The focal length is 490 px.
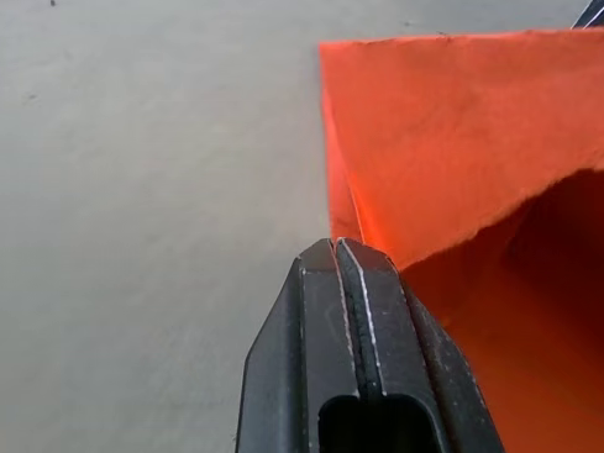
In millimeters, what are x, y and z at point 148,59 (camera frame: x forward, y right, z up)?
(135, -43, 46)

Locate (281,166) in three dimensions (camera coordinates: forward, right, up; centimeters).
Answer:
(12.0, -0.5, 1.5)

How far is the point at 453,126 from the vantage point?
107mm

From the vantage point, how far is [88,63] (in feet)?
0.433

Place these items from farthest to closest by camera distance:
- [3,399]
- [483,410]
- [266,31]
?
1. [266,31]
2. [3,399]
3. [483,410]

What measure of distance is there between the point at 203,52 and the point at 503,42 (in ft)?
0.260

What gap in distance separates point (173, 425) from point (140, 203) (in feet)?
0.163

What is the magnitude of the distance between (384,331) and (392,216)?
0.041m

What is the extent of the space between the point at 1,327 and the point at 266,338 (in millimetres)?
58

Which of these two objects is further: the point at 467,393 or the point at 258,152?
the point at 258,152

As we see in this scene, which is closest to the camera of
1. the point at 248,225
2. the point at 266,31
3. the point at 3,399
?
the point at 3,399

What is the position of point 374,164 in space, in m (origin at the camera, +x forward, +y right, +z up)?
(0.111, 0.016, 0.014)

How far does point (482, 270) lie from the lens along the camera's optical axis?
101mm

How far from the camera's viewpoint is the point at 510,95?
0.101 meters

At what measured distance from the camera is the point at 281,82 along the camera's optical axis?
0.438ft

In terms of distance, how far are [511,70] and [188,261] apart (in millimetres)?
80

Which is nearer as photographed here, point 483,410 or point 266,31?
point 483,410

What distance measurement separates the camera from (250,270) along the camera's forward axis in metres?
0.105

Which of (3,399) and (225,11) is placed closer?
(3,399)

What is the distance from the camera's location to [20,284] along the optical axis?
99 millimetres

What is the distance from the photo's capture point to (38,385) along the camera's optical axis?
0.291 ft

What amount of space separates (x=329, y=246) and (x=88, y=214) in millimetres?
55

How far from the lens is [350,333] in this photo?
2.56 inches
